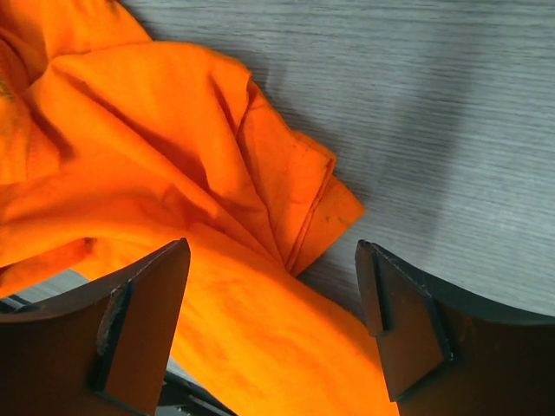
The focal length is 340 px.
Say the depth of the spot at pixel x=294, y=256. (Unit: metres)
0.18 m

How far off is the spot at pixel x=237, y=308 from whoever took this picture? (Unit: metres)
0.20 m

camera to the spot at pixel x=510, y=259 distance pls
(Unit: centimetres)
15 cm

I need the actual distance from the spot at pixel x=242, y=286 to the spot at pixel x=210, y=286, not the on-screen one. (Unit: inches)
1 in

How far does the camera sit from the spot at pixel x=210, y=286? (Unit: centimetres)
20 cm

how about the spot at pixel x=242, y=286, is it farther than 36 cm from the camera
no

